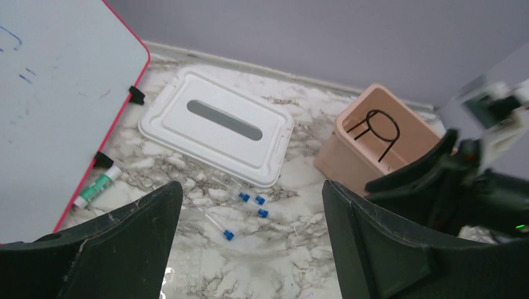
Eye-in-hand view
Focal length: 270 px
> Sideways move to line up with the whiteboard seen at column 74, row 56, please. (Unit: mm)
It's 298 mm to the left.
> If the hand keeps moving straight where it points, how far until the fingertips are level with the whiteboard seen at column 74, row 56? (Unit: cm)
That'd be 31.3 cm.
